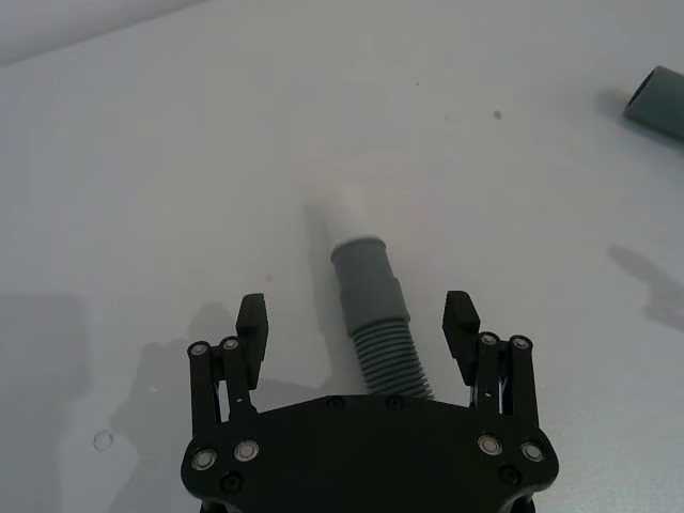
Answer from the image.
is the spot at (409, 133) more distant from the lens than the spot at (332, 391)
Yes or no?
Yes.

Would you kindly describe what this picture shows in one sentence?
A black two-fingered gripper is positioned over a grey-green ribbed tube on a pale surface, with part of another tube-like object at the right edge.

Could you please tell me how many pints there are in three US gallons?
There are 24 US pints in three US gallons.

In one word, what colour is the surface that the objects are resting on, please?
White

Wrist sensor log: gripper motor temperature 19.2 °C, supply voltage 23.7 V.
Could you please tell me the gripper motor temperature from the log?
The gripper motor temperature is 19.2 °C.

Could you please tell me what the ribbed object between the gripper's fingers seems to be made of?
Grey-green plastic or rubber

